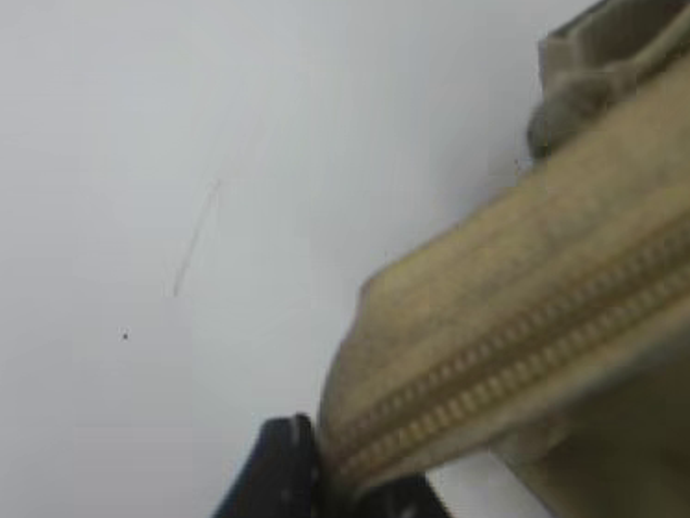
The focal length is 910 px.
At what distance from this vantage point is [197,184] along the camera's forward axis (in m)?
0.341

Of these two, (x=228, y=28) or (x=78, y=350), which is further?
(x=228, y=28)

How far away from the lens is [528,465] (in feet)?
0.871

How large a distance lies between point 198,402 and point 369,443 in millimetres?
204

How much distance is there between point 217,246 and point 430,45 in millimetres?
126

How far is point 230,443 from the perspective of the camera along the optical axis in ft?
0.945

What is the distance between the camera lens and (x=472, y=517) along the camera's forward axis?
27.5cm

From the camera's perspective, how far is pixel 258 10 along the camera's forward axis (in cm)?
38.8

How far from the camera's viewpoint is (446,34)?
1.237ft

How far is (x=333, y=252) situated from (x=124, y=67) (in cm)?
12.5

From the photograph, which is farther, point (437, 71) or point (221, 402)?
point (437, 71)

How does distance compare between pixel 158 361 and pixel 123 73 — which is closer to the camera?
pixel 158 361

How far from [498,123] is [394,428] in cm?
26.9

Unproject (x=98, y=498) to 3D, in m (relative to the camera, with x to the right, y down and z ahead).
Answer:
(-0.076, 0.074, 0.280)

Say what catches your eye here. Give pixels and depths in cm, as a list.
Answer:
- zipper strip (552,337): 9.3 cm

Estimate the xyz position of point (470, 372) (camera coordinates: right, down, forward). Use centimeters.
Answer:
(1.3, 1.2, 9.5)

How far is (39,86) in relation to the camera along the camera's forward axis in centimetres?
36.8

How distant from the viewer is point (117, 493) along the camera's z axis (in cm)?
28.0
